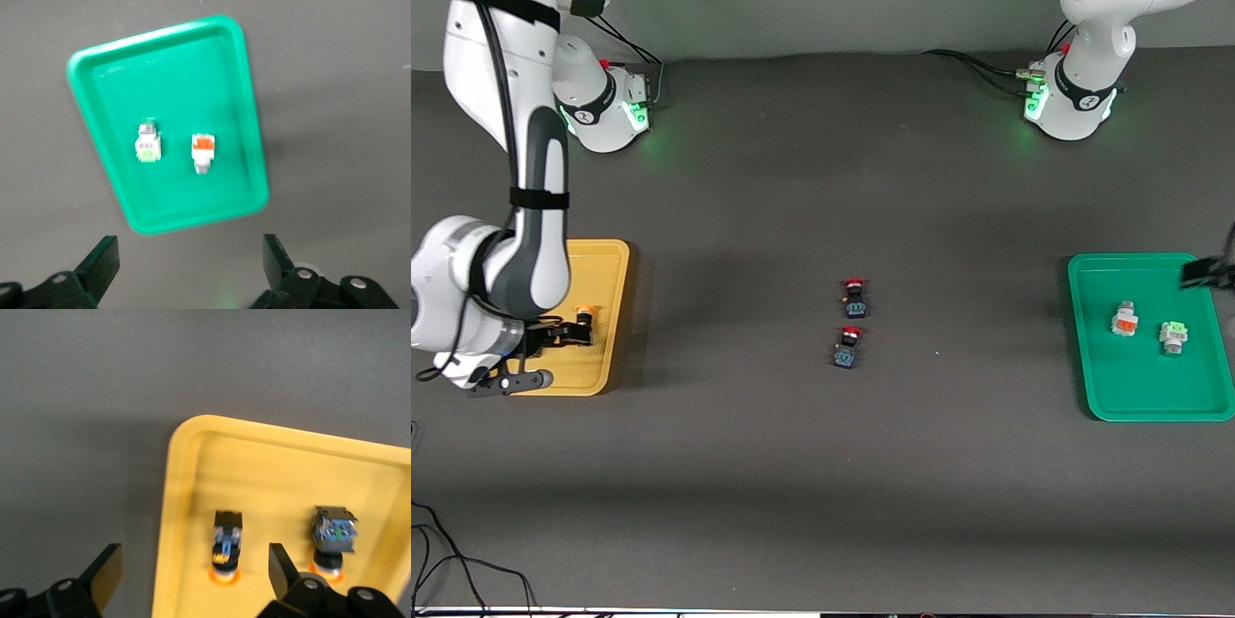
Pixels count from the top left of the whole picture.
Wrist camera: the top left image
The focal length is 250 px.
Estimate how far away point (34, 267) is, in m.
0.525
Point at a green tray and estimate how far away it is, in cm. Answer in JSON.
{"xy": [240, 84], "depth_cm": 38.2}
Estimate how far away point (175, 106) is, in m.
0.413
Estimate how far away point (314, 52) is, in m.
0.390
